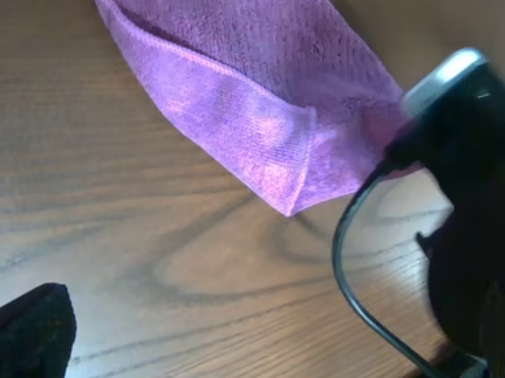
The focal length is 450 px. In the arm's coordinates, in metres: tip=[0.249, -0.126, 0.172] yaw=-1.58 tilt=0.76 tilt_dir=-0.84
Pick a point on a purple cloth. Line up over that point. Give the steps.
Purple cloth: at (271, 84)
Going straight down, the gripper lands at: (78, 211)
Gap right in the image: about 0.118 m
Gap up in the image: about 0.080 m
Image right, in the arm's axes = (cos(yaw), sin(yaw)) = (cos(-1.58), sin(-1.58)) = (-0.009, -1.000)
Image up, in the arm's axes = (-sin(yaw), cos(yaw)) = (1.000, -0.009)
Move = gap right * image right + gap up * image up = 0.118 * (-0.009, -1.000) + 0.080 * (1.000, -0.009) = (0.079, -0.119) m
New position = tip + move = (0.249, -0.126) + (0.079, -0.119) = (0.328, -0.245) m
Length of the move = sqrt(0.079^2 + (-0.119)^2) = 0.143 m
Lined up before moving (within 0.02 m)? 0.143 >= 0.02, so no
